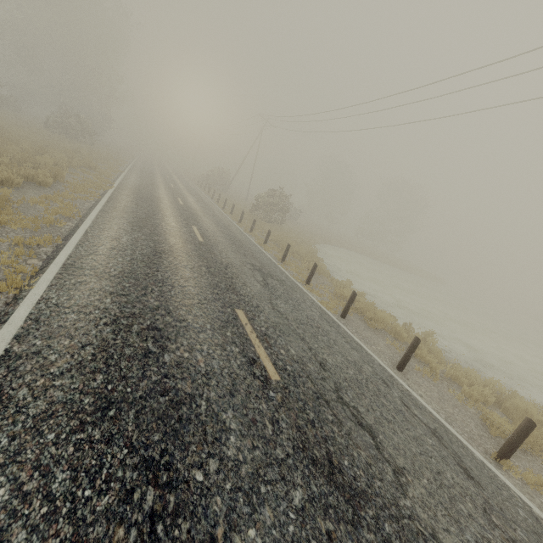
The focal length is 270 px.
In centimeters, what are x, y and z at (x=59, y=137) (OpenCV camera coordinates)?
(-1957, -1235, 2509)

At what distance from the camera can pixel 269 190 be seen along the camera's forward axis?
85.8 ft

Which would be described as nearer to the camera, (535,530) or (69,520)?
(69,520)

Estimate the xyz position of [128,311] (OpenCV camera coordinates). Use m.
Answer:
(-2.50, 0.70, 4.74)

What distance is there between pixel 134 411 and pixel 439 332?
1551 centimetres

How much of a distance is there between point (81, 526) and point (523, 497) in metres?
6.11

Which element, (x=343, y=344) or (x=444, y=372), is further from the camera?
(x=444, y=372)

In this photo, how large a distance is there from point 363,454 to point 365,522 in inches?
36.1

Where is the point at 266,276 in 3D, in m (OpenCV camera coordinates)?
(-0.17, 0.17, 9.78)

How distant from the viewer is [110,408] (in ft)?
9.84

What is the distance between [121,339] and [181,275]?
3.02m

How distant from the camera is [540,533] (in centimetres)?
373

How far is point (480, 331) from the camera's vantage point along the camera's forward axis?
19844 millimetres

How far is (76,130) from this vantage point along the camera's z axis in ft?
88.5

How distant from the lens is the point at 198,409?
11.1 ft

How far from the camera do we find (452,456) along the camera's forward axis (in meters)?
4.51

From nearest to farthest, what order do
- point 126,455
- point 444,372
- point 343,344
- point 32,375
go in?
1. point 126,455
2. point 32,375
3. point 343,344
4. point 444,372

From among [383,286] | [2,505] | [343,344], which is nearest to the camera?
[2,505]

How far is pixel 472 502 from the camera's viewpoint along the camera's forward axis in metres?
3.71

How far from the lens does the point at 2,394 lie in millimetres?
2766

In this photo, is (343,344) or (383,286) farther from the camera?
(383,286)
